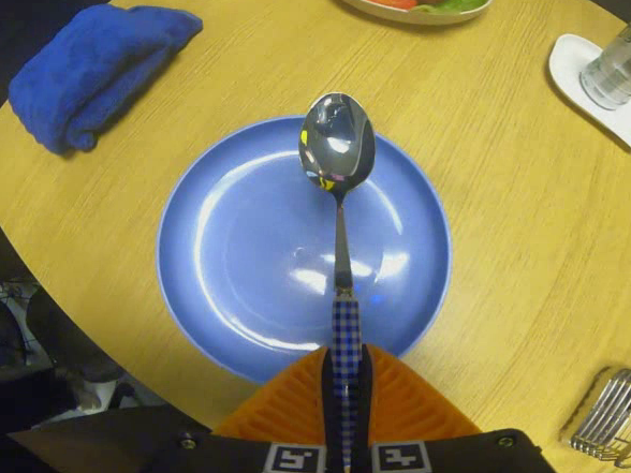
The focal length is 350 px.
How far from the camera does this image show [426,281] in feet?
0.702

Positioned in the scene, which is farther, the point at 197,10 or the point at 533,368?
the point at 197,10

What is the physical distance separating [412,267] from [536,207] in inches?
4.69

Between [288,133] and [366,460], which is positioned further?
[288,133]

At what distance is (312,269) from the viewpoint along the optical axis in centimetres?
23.0

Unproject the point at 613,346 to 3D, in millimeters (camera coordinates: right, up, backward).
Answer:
(259, -126, -205)

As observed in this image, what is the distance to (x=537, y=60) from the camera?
0.831 ft

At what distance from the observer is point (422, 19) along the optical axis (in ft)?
0.823

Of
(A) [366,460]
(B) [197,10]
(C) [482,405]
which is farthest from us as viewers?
(B) [197,10]

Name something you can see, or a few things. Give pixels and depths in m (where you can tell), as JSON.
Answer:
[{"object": "blue towel", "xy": [94, 73], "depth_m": 0.208}, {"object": "metal spoon", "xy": [336, 147]}, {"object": "blue plate", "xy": [234, 244], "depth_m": 0.236}]

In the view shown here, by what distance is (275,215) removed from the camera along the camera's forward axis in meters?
0.237

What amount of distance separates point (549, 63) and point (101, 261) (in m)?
0.472

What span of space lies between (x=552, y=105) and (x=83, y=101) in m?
0.423

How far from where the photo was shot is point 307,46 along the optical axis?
10.75 inches

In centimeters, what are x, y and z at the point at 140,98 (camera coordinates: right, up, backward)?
(-17.5, 14.7, -27.8)

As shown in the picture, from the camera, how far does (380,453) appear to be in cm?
6.7

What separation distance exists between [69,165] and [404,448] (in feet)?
1.197

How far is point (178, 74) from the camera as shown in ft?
0.915
